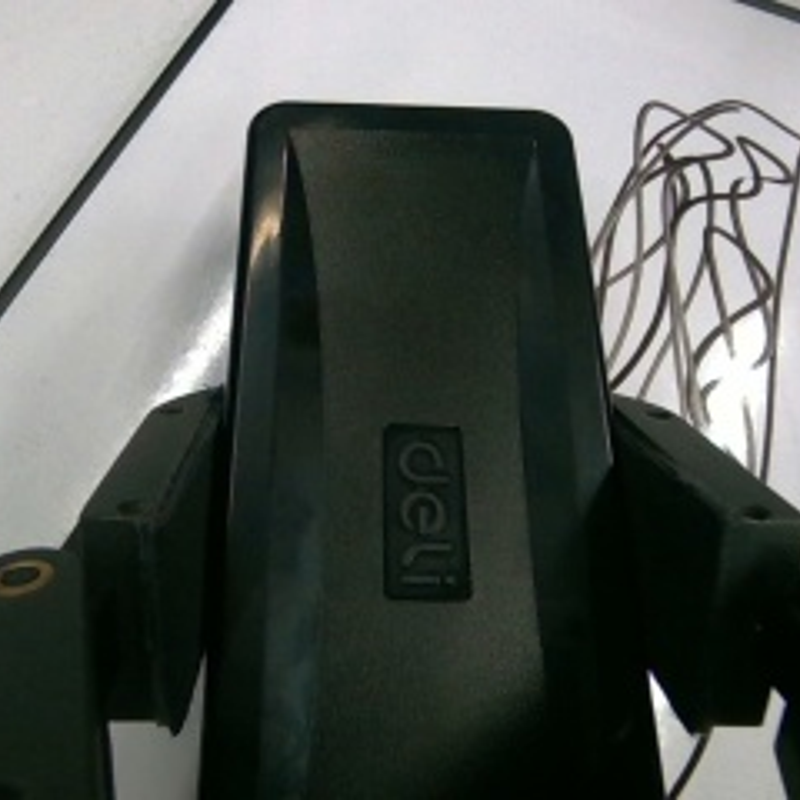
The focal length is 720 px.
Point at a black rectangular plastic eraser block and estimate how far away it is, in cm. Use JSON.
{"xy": [425, 661], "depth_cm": 7.0}
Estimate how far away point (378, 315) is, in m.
0.083
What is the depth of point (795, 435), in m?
0.124
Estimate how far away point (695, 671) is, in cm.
6.6
